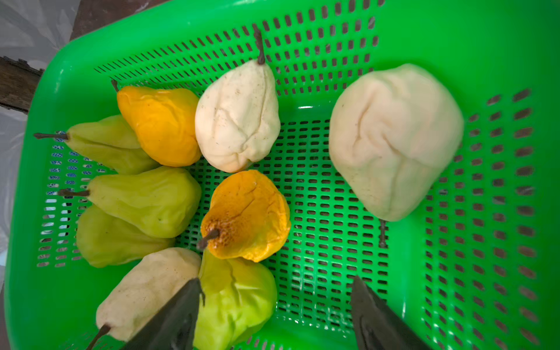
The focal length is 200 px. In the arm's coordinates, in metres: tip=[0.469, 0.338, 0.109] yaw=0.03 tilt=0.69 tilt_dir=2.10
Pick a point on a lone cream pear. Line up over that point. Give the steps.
Lone cream pear: pixel (394, 139)
Going straight down, the gripper lands at: (310, 249)
Gap right in the picture: about 0.059 m
Gap up in the picture: about 0.071 m
Picture right, in the arm's axes = (cos(yaw), sin(yaw)) = (cos(0.03), sin(0.03)) = (1.000, 0.030)
Picture up, in the arm's axes = (-sin(yaw), cos(yaw)) = (-0.030, 1.000)
Move = gap right * picture right + gap up * picture up = 0.059 * (1.000, 0.030) + 0.071 * (-0.030, 1.000) = (0.057, 0.073) m
Goal = tip + move = (0.469, 0.338) + (0.057, 0.073) = (0.526, 0.411) m
Length of the move = sqrt(0.057^2 + 0.073^2) = 0.093 m
Lined up to begin with (within 0.02 m)? 0.093 >= 0.02, so no
